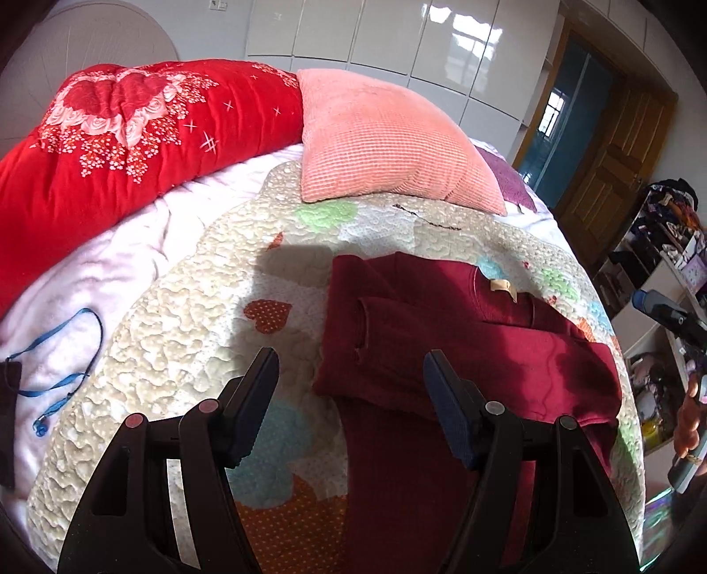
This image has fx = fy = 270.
Checking the point at [484, 311] against the point at [468, 404], the farther from the camera turns out to be the point at [484, 311].
The z-distance from the camera to the point at [138, 290] is 22.6 centimeters.
Depth-wise, of the point at [327, 173] and the point at [431, 114], the nearer is the point at [327, 173].
